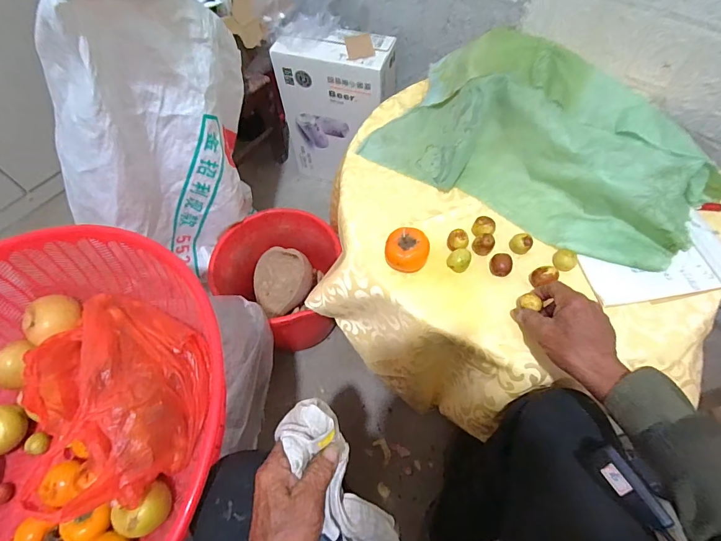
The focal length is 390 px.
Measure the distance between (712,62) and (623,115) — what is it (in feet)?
0.638

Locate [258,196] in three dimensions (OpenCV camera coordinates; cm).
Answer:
(-31.5, -22.9, 119.7)

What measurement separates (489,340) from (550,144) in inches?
12.04

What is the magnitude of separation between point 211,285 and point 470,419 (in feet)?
1.758

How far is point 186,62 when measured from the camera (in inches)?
22.55

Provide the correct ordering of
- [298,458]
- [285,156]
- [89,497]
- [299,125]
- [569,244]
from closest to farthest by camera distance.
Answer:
1. [298,458]
2. [89,497]
3. [569,244]
4. [299,125]
5. [285,156]

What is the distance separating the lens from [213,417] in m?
0.412

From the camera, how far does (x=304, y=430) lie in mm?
369

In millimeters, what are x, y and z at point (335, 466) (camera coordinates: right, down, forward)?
(-23, 187, 370)

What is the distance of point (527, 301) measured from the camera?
485 millimetres

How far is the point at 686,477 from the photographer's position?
302mm

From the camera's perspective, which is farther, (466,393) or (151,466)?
(466,393)

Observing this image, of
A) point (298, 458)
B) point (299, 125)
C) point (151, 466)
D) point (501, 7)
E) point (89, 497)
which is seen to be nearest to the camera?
point (298, 458)

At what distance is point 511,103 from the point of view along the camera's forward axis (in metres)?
0.576

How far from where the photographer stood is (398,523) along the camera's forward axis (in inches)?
30.84

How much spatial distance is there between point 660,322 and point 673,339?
23 millimetres

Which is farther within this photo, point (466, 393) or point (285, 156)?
point (285, 156)

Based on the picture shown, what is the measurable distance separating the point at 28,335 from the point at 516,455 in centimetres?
69.4

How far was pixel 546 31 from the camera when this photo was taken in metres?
0.694

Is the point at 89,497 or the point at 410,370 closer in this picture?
the point at 89,497

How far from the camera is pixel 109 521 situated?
0.495 metres

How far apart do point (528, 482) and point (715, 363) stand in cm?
78.8

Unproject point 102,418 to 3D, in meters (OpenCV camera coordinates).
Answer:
(-0.304, 0.175, 0.457)
